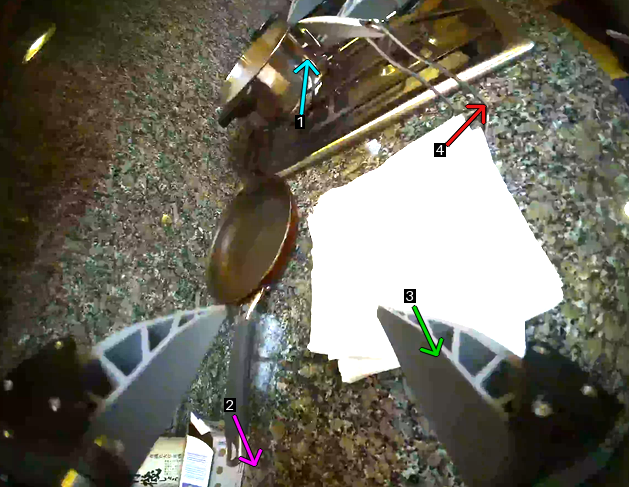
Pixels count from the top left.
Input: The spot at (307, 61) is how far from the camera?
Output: 40.7 centimetres from the camera.
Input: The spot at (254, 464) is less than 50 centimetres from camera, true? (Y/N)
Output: Y.
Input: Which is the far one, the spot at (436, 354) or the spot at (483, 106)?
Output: The farther one is the spot at (483, 106).
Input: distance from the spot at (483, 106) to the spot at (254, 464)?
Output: The distance is about 46.6 centimetres.
